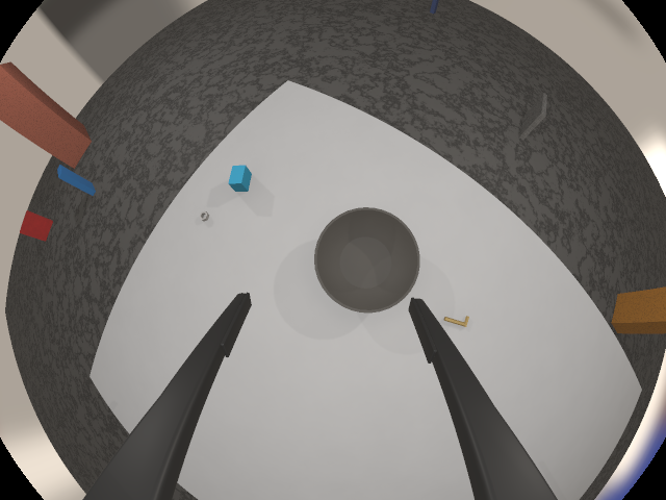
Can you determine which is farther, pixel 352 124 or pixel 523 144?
pixel 523 144

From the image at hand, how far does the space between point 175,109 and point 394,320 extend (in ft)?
6.570

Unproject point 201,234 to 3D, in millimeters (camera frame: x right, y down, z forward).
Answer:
(-194, -22, 313)

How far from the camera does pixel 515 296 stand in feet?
0.899

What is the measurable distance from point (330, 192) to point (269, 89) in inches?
56.12

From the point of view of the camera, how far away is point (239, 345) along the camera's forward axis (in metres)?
0.279

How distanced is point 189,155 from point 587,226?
2.737 m

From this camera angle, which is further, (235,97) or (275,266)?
(235,97)

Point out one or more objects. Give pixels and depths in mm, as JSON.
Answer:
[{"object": "hex key", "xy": [457, 322], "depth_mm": 269}, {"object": "block", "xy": [239, 178], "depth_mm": 298}, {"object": "nut", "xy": [202, 216], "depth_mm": 315}, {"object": "bowl", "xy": [366, 259], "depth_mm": 291}]

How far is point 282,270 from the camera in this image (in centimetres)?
29.7

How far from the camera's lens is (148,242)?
31.6cm

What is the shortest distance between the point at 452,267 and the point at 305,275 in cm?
19.3

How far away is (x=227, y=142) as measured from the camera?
1.130ft

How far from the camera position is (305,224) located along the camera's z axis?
0.308 metres

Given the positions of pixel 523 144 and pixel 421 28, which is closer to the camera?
pixel 523 144

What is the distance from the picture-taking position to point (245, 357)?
0.905 ft

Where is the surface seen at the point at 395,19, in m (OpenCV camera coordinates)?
(0.608, -2.226, 1.466)

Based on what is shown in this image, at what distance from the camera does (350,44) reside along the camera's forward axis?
135.8 cm
